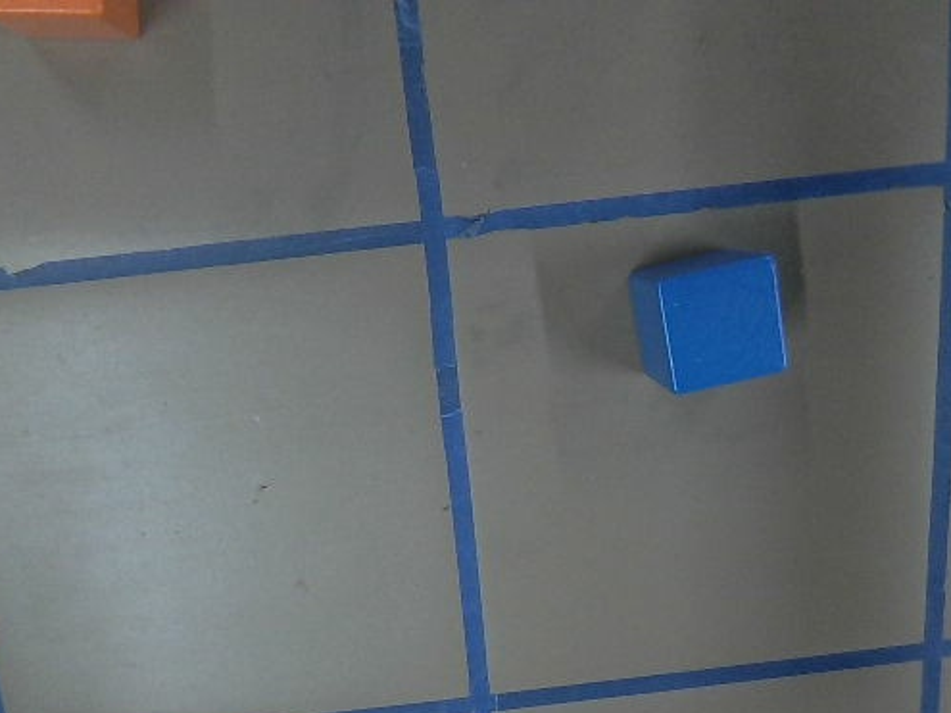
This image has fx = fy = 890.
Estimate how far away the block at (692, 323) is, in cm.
37.7
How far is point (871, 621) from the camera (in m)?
0.46
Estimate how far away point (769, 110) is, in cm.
39.3
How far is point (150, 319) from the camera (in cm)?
40.4
